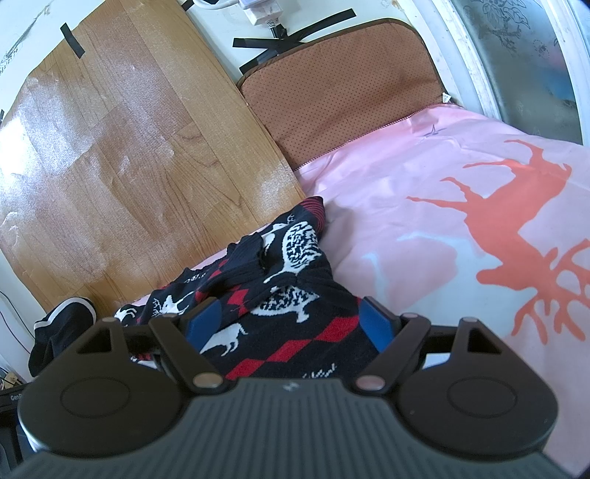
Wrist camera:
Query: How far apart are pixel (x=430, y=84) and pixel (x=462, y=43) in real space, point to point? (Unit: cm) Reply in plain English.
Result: In the real scene, pixel (x=430, y=84) and pixel (x=462, y=43) are separated by 9.5 cm, point to point.
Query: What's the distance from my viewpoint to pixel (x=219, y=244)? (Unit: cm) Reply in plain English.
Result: From the viewpoint of this photo, pixel (x=219, y=244) is 39.7 cm away.
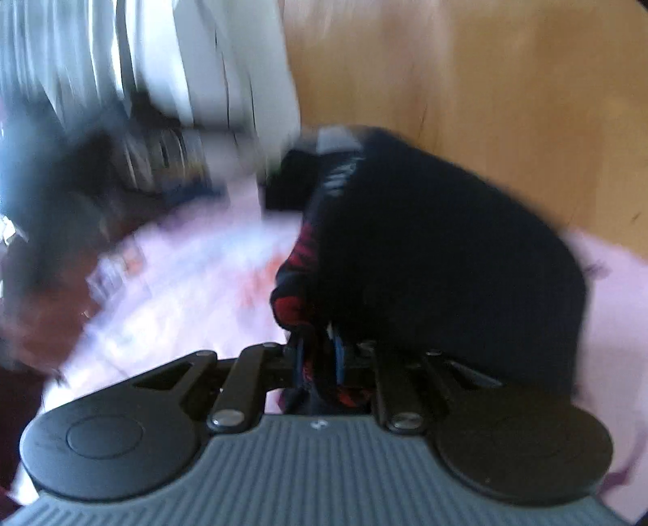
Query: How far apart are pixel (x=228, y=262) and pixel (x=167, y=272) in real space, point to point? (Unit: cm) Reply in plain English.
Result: In the real scene, pixel (x=228, y=262) and pixel (x=167, y=272) are separated by 7.7 cm, point to point.
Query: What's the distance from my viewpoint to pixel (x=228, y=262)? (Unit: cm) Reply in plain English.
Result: From the viewpoint of this photo, pixel (x=228, y=262) is 32.7 cm away.
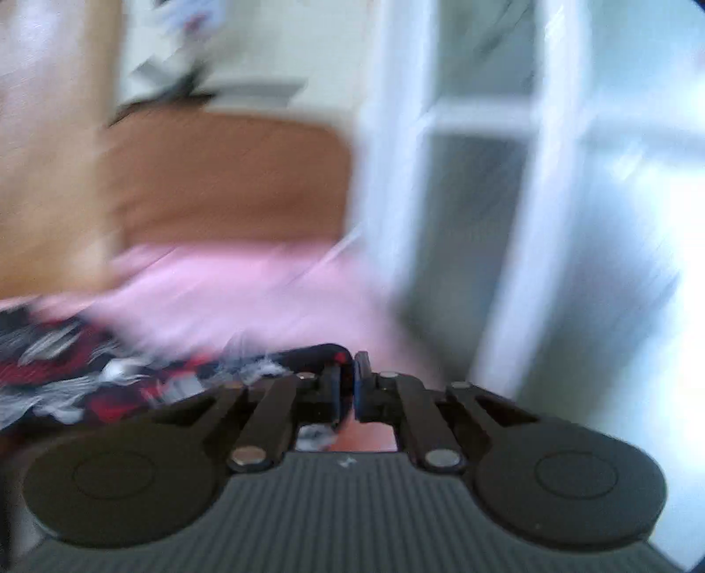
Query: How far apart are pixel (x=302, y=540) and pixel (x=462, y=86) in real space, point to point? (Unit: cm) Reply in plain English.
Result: In the real scene, pixel (x=302, y=540) and pixel (x=462, y=86) are separated by 37.8 cm, point to point.
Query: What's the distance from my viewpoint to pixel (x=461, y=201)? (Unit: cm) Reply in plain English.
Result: From the viewpoint of this photo, pixel (x=461, y=201) is 33.7 cm away.
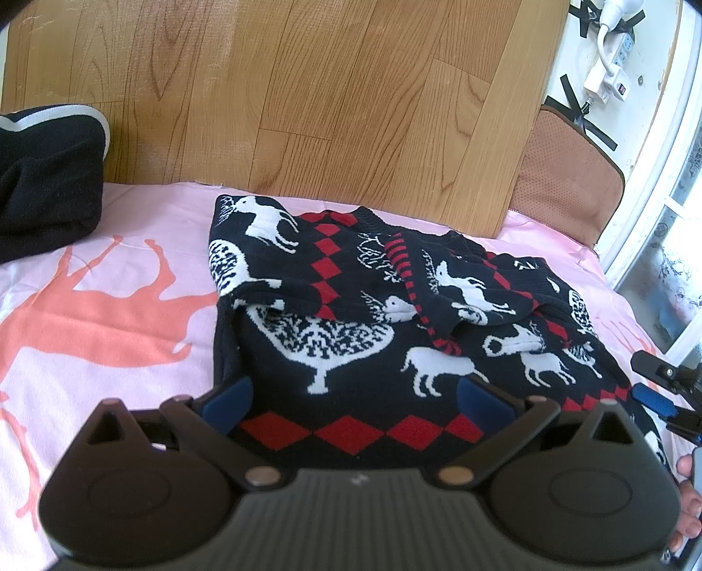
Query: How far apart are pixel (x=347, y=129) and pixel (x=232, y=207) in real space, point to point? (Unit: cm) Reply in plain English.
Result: In the real scene, pixel (x=347, y=129) and pixel (x=232, y=207) are separated by 18.4 cm, point to point.
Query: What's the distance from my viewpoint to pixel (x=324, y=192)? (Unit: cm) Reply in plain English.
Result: From the viewpoint of this photo, pixel (x=324, y=192) is 38.2 cm away.
